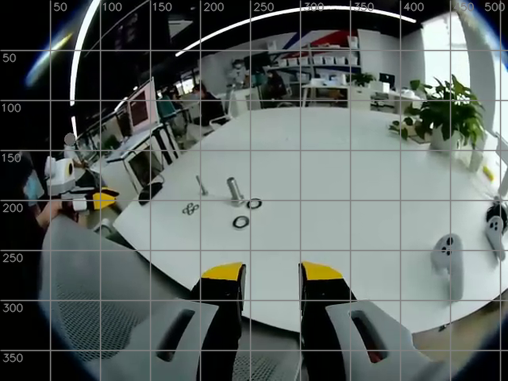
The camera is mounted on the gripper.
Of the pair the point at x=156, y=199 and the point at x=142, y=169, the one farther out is the point at x=142, y=169.
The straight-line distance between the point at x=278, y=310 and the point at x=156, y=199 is 0.5 m.
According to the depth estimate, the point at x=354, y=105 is 2.4 m from the camera.
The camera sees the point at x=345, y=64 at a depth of 3.6 m.
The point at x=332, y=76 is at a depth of 4.1 m.
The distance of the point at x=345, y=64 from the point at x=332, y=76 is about 0.6 m.
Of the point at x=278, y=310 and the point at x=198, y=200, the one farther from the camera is the point at x=198, y=200.
